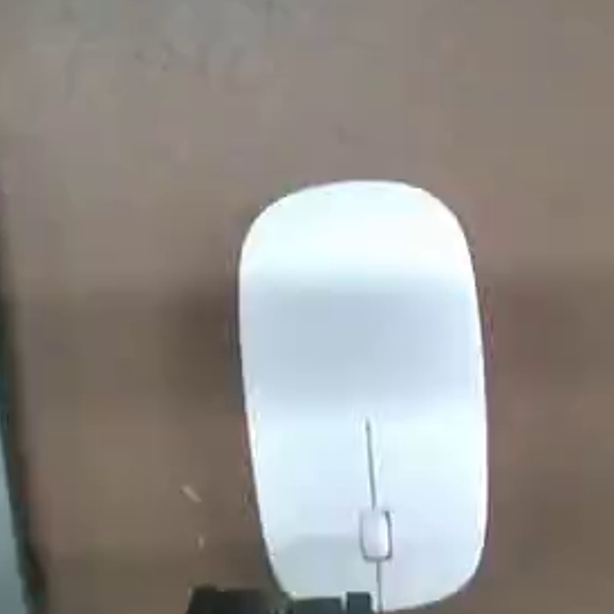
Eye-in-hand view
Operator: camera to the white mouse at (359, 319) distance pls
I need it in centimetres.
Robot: About 21.2cm from the camera.
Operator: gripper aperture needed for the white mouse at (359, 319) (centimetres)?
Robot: roughly 5.9cm
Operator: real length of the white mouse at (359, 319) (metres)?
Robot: around 0.107m
